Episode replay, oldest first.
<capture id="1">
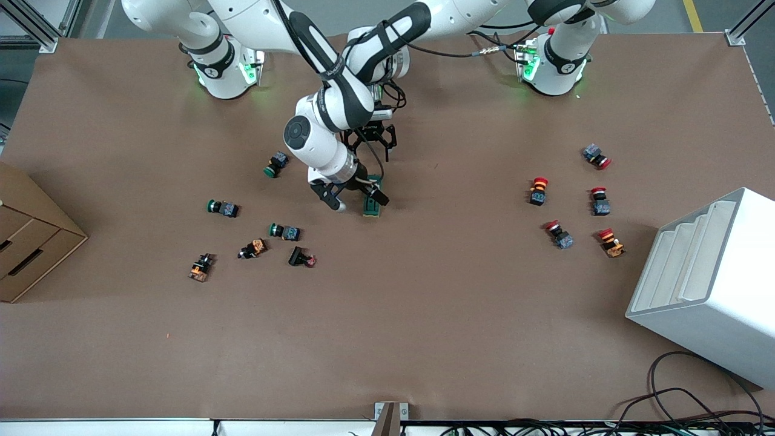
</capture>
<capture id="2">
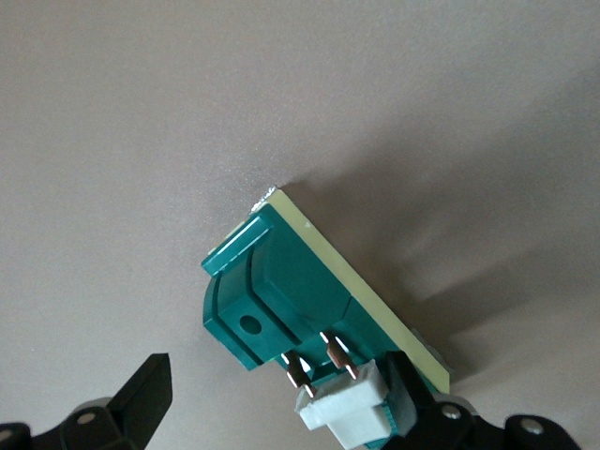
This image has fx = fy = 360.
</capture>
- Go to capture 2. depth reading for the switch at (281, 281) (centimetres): 13
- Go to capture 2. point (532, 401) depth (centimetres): 16
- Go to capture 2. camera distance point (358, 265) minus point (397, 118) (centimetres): 3
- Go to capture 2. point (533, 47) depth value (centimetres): 11
